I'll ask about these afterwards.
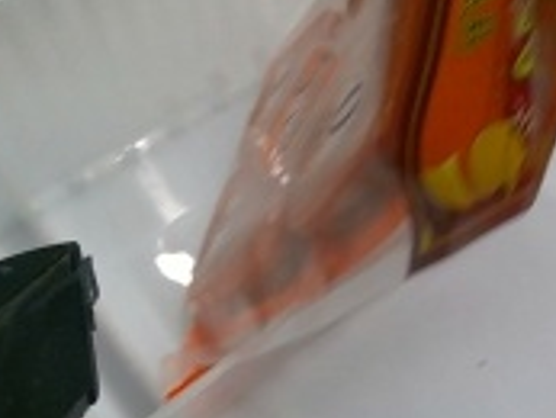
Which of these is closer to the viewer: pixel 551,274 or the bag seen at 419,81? bag seen at 419,81
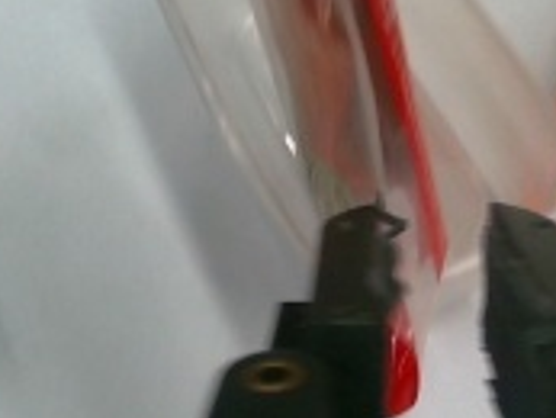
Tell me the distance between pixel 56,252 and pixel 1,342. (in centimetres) 3.0
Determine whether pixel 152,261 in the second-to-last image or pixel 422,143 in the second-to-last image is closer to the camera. pixel 422,143 in the second-to-last image
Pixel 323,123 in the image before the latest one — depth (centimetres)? 20.3
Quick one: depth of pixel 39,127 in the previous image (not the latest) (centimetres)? 29.8
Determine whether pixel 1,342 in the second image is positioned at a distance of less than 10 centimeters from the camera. no
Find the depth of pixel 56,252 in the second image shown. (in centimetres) 22.7
